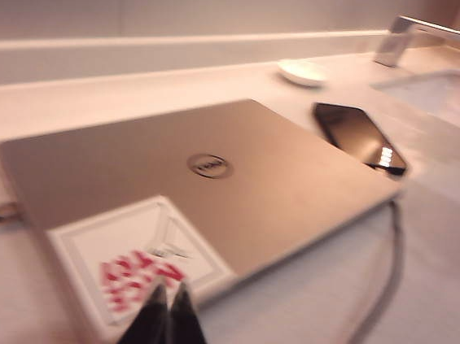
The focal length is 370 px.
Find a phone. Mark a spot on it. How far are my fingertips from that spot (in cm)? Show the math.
Where the fingertips would meet: pixel (170, 297), depth ≈ 9.5 cm
Phone: pixel (358, 137), depth ≈ 49.0 cm
Forward = object depth - fingertip depth = 49.0 - 9.5 = 39.5 cm
Right of the fingertips ≈ 21.0 cm
Down from the fingertips ≈ -5.5 cm
Straight-line distance = sqrt(forward^2 + right^2 + down^2) = sqrt(39.5^2 + 21.0^2 + (-5.5)^2) = 45.1 cm
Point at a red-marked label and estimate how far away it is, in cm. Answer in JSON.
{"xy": [138, 267], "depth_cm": 23.9}
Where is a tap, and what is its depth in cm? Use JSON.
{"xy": [404, 34], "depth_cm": 83.7}
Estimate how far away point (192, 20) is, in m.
0.609
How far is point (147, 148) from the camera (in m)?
0.362
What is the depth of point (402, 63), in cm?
91.6
